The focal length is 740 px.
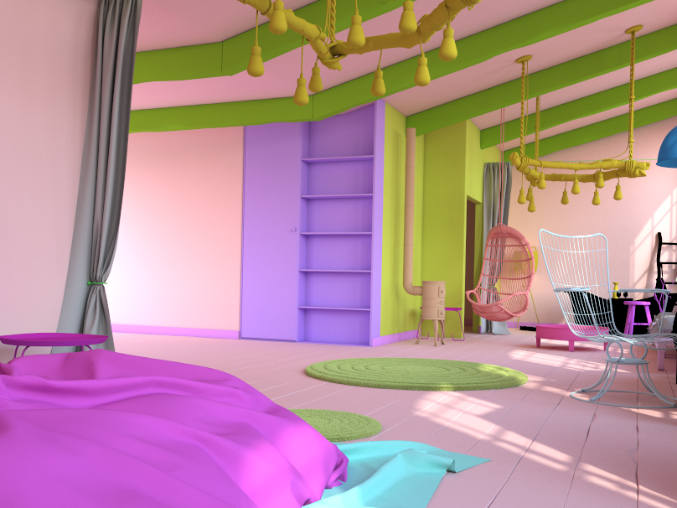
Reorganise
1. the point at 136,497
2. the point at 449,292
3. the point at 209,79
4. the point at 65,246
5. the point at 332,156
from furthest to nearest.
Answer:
the point at 449,292, the point at 332,156, the point at 209,79, the point at 65,246, the point at 136,497

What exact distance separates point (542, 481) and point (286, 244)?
22.0 feet

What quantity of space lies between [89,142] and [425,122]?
5.99 meters

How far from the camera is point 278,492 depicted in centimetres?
231

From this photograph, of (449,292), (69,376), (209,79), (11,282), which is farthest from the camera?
(449,292)

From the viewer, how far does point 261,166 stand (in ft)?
31.8

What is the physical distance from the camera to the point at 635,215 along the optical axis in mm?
13114

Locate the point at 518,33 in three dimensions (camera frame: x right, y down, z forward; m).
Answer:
(1.84, -2.26, 7.77)

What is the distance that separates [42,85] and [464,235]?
7304 mm

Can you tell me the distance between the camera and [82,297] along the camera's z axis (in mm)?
4950

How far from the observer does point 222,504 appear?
1.94 m

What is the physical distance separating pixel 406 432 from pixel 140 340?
232 inches

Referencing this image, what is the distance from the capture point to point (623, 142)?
43.4 ft

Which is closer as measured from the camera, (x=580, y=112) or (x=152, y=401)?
(x=152, y=401)

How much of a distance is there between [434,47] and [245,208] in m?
3.24

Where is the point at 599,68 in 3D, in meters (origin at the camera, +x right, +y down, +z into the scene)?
(3.23, -2.30, 9.40)

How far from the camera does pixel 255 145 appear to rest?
974 cm

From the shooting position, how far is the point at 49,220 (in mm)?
4760

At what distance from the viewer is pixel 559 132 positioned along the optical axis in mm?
13379

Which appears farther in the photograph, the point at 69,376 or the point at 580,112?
the point at 580,112

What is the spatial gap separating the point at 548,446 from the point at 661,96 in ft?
33.9

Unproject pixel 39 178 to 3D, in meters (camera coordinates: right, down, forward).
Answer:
(-1.90, -0.48, 4.68)
